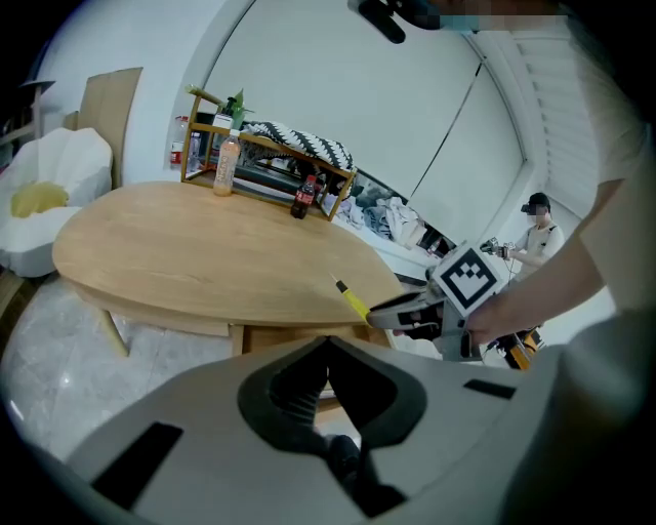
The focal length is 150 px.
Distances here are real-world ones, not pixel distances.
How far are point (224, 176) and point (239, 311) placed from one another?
464 millimetres

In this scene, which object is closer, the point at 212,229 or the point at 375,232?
the point at 212,229

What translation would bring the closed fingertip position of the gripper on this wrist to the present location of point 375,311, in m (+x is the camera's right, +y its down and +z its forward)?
(0.069, 0.025, 0.133)

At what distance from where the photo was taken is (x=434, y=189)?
1226 mm

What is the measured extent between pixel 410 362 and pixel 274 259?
12.33 inches

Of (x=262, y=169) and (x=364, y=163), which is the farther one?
(x=262, y=169)

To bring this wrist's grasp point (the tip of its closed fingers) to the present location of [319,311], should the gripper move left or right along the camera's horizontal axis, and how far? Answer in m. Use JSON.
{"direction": "left", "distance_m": 0.025}

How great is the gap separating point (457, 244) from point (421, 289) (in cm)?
233.0

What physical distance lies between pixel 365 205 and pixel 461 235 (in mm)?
1510

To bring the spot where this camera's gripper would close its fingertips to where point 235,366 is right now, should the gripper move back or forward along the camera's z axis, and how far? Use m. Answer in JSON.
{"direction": "back", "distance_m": 0.047}

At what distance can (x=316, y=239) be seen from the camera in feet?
1.637

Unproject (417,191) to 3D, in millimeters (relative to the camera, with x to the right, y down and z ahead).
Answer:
(807, -659, 1217)

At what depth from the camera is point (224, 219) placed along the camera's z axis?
14.22 inches

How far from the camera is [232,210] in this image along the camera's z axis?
41.1 cm

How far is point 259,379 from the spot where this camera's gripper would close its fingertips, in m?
0.067

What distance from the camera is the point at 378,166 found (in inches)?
40.56

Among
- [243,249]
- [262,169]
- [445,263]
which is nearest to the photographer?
[445,263]

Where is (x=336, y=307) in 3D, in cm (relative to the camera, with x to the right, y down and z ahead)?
(1.6, 8.6, 30.0)

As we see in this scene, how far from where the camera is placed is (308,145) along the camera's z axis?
0.452m

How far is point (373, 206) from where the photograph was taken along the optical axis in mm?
1342

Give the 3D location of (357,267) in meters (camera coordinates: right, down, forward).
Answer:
(0.088, 0.010, 0.469)

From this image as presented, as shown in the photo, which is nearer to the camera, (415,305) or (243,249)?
(415,305)

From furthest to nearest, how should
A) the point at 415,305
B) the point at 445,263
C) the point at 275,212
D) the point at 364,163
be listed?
the point at 364,163, the point at 275,212, the point at 415,305, the point at 445,263

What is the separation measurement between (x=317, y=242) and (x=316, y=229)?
0.348ft

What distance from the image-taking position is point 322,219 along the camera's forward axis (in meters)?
0.685

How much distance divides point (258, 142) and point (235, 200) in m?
0.223

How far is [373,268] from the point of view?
51.7 centimetres
